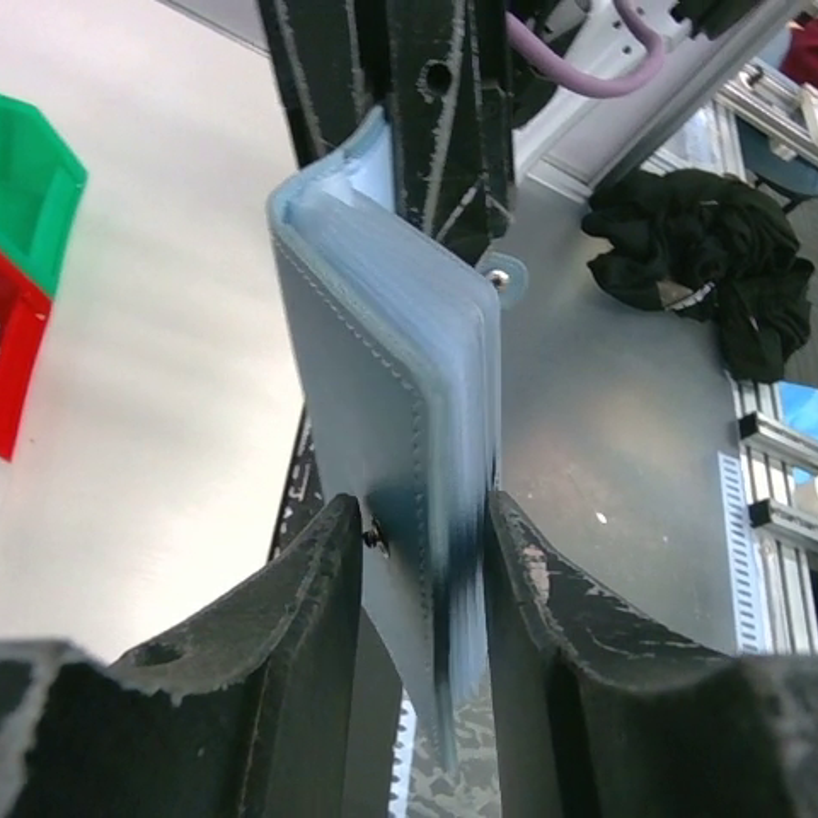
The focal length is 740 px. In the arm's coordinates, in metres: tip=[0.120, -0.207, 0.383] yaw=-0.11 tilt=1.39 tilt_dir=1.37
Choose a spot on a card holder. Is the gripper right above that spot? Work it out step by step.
Card holder: at (389, 305)
Spot straight below the gripper: (418, 503)
Gap right in the image ≈ -0.022 m
Gap up in the image ≈ 0.019 m
Image right, in the arm's axes = (cos(yaw), sin(yaw)) = (cos(-0.11), sin(-0.11)) = (0.994, -0.110)
Image up, in the arm's axes = (-sin(yaw), cos(yaw)) = (0.110, 0.994)
Move = gap right × image right + gap up × image up = -0.022 × (0.994, -0.110) + 0.019 × (0.110, 0.994) = (-0.020, 0.021) m
New position = tip + move = (0.120, -0.207) + (-0.020, 0.021) = (0.100, -0.186) m
Length of the move = √((-0.020)² + 0.021²) = 0.029 m
Lined up (within 0.02 m)? 0.029 ≥ 0.02, so no
